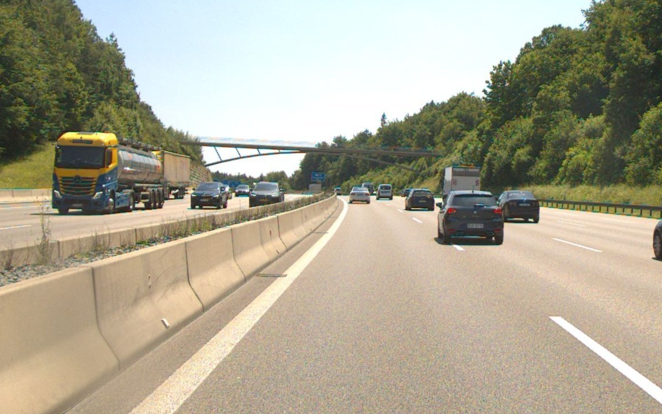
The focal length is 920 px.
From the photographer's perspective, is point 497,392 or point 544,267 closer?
point 497,392

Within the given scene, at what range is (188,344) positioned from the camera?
8.96m

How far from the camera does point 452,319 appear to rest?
10707 mm

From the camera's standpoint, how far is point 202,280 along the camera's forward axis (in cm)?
1170

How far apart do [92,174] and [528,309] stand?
36285 mm

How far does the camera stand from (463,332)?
31.7ft

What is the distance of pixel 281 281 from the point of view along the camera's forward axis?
48.9 ft

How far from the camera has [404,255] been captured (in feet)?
68.8

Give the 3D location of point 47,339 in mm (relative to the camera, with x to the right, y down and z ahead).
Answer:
(-1914, 852, 6443)

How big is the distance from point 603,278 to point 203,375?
9.93m

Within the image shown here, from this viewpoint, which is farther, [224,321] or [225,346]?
[224,321]

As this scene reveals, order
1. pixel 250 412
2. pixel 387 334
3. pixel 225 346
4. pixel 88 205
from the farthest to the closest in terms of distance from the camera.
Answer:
pixel 88 205 > pixel 387 334 > pixel 225 346 > pixel 250 412

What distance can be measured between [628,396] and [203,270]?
652 cm

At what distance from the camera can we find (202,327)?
1007 centimetres

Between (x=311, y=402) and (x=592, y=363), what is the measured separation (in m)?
2.81

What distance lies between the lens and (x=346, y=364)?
7.91 meters

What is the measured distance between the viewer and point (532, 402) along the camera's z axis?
21.3 feet

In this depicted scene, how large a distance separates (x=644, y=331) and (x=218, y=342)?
4.56 m

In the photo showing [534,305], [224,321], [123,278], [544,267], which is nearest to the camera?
[123,278]

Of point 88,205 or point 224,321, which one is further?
point 88,205

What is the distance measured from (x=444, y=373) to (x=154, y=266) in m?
3.34

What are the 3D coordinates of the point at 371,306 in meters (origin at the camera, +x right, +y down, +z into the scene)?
(0.52, 1.22, 11.92)

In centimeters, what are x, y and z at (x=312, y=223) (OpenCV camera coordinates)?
(-63, 53, 3209)
